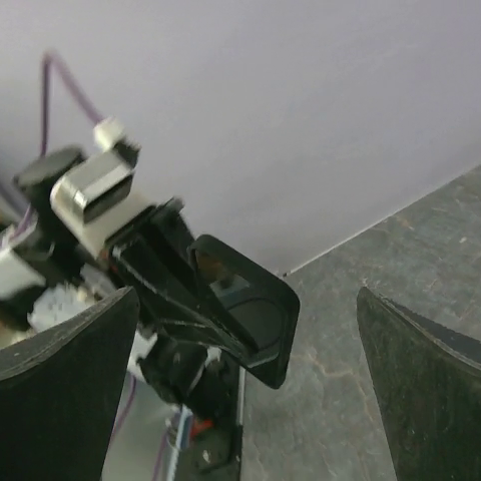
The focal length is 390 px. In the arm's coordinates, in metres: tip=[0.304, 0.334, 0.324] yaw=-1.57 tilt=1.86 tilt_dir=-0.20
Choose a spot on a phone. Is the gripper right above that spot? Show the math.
Phone: at (255, 316)
Spot straight below the gripper: below the picture
Error right in the picture ≈ -0.051 m
Error up in the picture ≈ 0.106 m
Picture right, in the arm's axes = (cos(yaw), sin(yaw)) = (cos(-1.57), sin(-1.57)) = (0.001, -1.000)
Picture up, in the arm's axes = (-sin(yaw), cos(yaw)) = (1.000, 0.001)
Move = error right * picture right + error up * picture up = -0.051 * (0.001, -1.000) + 0.106 * (1.000, 0.001) = (0.106, 0.051) m
Target = tip + move = (0.304, 0.334) + (0.106, 0.051) = (0.410, 0.385) m
Length of the move = sqrt(0.106^2 + 0.051^2) = 0.118 m
Lined up (within 0.02 m)? 0.118 >= 0.02, so no
